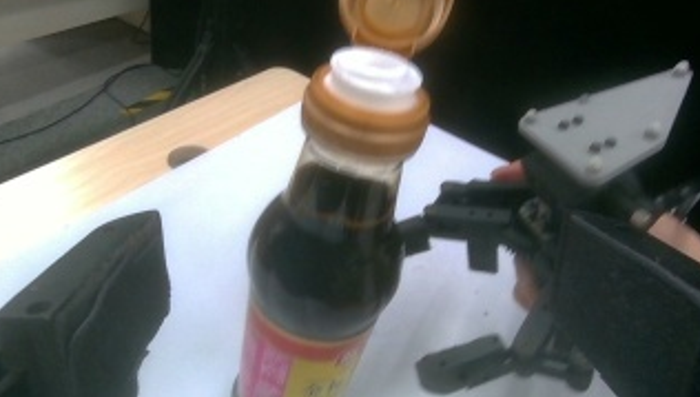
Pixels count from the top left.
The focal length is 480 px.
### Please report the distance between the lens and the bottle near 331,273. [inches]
7.0

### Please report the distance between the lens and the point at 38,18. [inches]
55.0

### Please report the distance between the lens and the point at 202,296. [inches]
13.9

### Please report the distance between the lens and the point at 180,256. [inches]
14.7

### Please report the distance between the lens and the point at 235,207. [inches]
16.9

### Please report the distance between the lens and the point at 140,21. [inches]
79.0

